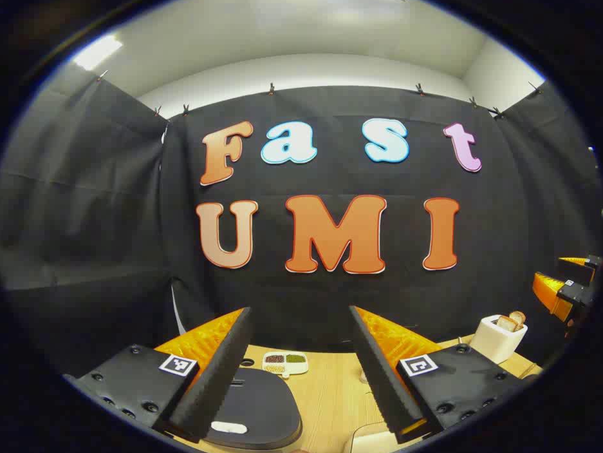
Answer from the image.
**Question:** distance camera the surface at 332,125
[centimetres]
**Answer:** Roughly 76.1 cm.

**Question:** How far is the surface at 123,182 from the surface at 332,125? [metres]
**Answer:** Around 1.017 m, point to point.

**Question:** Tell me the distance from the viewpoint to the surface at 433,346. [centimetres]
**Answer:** Approximately 7.9 cm.

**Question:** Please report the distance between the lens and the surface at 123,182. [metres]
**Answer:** Maybe 0.690 m.

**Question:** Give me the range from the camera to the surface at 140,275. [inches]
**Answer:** About 28.9 in from the camera.

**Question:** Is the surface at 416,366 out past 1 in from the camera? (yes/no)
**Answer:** Yes.

